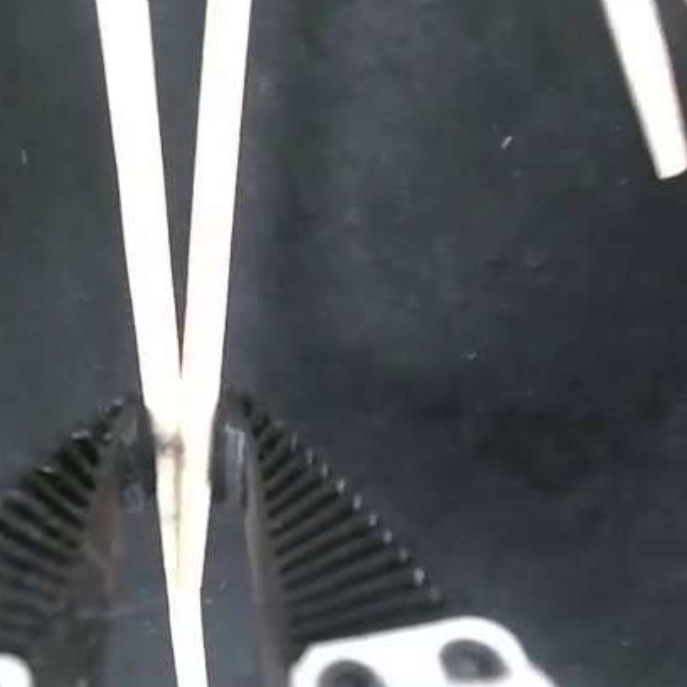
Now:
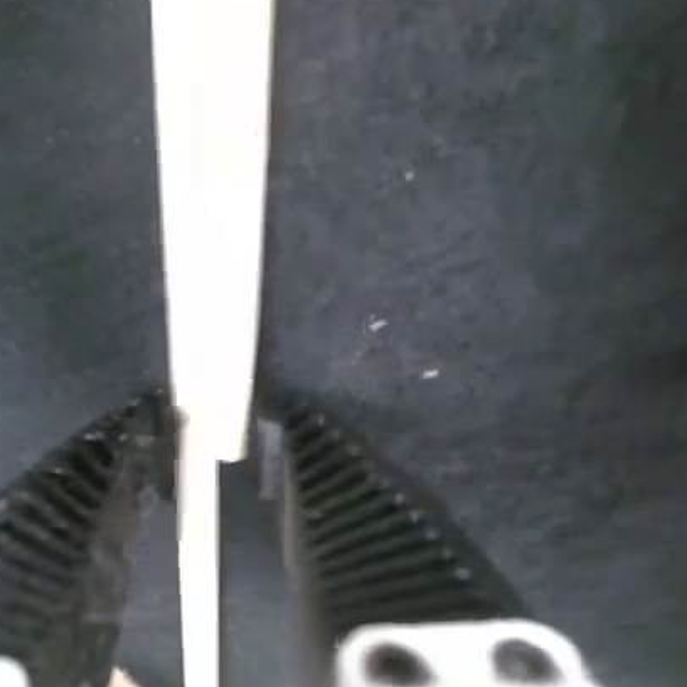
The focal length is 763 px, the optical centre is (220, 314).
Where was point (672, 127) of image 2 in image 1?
[400, 260]
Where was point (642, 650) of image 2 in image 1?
hidden
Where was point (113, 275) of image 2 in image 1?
[63, 381]
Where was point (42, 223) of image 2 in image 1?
[13, 349]
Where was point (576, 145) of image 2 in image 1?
[346, 275]
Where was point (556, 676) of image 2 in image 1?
on the gripper
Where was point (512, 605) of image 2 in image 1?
on the gripper
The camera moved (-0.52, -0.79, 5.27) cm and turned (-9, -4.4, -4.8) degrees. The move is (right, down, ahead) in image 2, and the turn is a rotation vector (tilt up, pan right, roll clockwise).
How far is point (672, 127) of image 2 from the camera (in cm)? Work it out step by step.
In image 1: (400, 260)
Lens distortion: small
With the camera's turn undone = (400, 260) rotated by (9, 4.4, 4.8) degrees = (477, 153)
Shift in x = 477 - 672 = -195 px
Pixels from centre = 477 - 220 = 257 px
Depth = (focal length * move right - pixels from centre * move ahead) / shift = (763 * (-0.52) - 257 * 5.27) / (-195) = (-396.76 - 1354.39) / (-195) = -1751.15 / (-195) = 9.0 cm
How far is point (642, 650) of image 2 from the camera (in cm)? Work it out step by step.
In image 1: hidden, so can't triangulate
Estimated depth ≈ 14.1 cm
